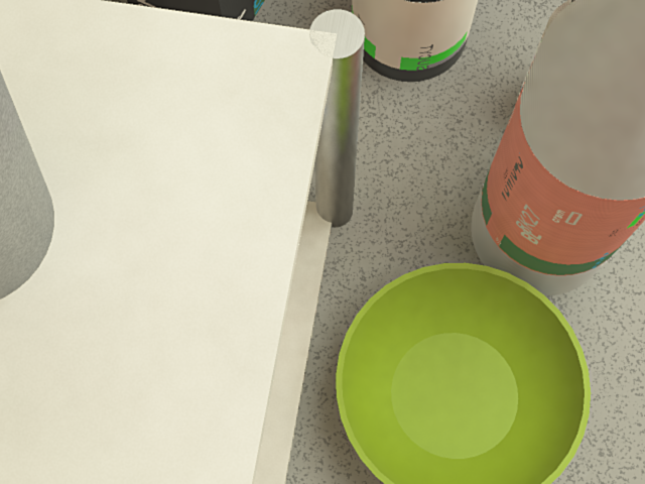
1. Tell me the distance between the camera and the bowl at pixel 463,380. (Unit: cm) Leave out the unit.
52.8
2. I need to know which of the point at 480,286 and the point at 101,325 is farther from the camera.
point at 480,286
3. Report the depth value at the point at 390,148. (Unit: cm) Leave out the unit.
57.3
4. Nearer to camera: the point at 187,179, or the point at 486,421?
point at 187,179
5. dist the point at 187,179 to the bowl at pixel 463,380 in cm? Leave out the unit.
23.1
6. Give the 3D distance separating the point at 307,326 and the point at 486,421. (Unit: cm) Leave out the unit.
10.5
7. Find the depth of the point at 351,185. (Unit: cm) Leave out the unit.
50.7
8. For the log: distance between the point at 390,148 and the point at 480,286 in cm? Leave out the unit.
10.2
